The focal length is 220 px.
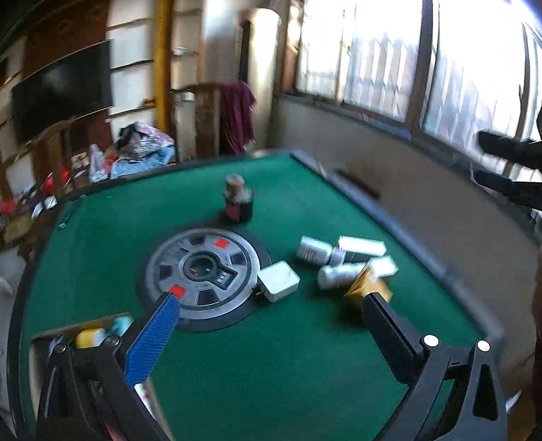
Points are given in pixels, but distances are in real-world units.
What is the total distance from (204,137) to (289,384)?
129.8cm

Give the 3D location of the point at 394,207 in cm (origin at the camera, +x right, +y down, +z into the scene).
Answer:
(72.3, -8.2, 113.4)

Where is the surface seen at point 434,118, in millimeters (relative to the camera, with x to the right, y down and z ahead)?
(905, -580, 854)

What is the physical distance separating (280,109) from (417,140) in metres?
1.32

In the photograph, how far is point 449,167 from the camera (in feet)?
2.50

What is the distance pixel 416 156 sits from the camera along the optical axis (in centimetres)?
92.2

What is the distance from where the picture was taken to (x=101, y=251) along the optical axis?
330mm

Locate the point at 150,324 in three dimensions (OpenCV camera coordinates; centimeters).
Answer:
(-5.1, 4.3, 7.4)

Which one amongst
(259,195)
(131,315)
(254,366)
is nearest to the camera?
(254,366)

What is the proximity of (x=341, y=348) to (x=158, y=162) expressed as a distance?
1.78 metres

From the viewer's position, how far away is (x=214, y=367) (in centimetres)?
20.9

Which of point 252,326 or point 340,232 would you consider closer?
point 252,326

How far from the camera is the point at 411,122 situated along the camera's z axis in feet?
3.16

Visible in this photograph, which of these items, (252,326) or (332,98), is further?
(332,98)

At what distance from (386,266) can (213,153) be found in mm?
1218

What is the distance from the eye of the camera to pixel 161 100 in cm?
163.7

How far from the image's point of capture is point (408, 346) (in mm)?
59

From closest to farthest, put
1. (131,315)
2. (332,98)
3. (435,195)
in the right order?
1. (131,315)
2. (435,195)
3. (332,98)

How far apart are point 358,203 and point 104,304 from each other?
22.95 inches

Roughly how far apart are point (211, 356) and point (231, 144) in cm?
118.2

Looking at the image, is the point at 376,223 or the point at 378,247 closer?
the point at 378,247

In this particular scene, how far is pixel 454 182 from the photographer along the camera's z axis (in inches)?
29.82

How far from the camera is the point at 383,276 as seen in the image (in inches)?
11.98
